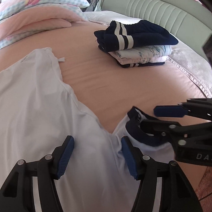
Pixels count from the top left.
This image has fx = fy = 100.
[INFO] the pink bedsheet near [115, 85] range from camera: 17.6 cm.
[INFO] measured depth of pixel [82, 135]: 10.7 cm.
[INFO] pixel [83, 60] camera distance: 20.9 cm.
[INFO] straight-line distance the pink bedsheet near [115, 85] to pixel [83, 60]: 10.0 cm.
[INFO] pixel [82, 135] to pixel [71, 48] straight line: 24.7 cm.
